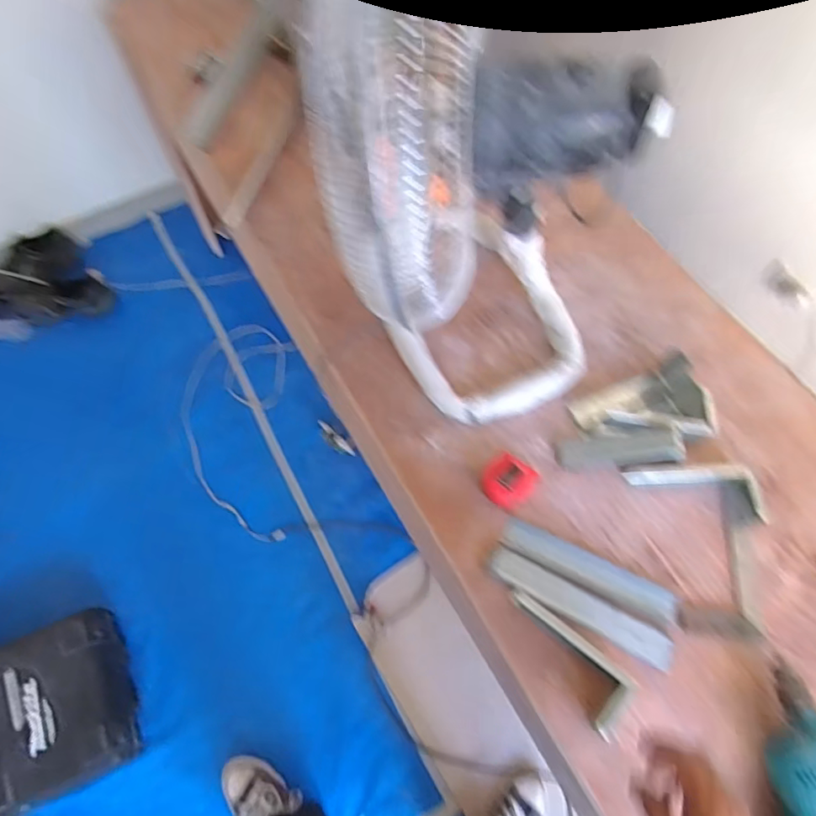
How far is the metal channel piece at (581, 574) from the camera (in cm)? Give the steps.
Edge pixels: (504, 529), (678, 617)
True size ≈ 25.5 cm
Apparent size = sqrt((678 - 504)^2 + (617 - 529)^2) = 195 px
Focal length ≈ 540 px
Distance = focal length * true size / apparent size = 540 * 25.5 / 195 = 70.6 cm
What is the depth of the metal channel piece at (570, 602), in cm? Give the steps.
Edge pixels: (491, 559), (671, 658)
True size ≈ 25.5 cm
Apparent size = sqrt((671 - 491)^2 + (658 - 559)^2) = 205 px
Distance = focal length * true size / apparent size = 540 * 25.5 / 205 = 67.2 cm
